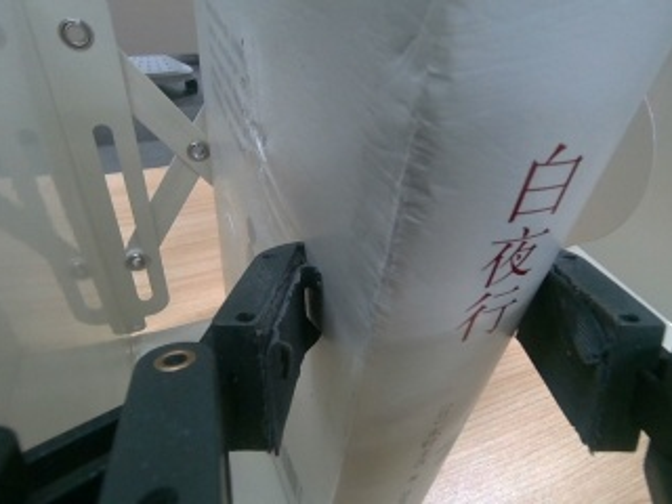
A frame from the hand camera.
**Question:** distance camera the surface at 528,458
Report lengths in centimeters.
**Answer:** 20.8 cm

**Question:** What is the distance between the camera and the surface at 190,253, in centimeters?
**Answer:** 29.3 cm

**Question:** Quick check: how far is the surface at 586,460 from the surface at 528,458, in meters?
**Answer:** 0.029 m

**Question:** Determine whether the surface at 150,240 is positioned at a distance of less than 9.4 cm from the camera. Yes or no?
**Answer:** no

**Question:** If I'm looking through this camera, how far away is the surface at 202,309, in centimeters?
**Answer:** 25.9 cm

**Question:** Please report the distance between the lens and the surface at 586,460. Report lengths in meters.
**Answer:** 0.208 m

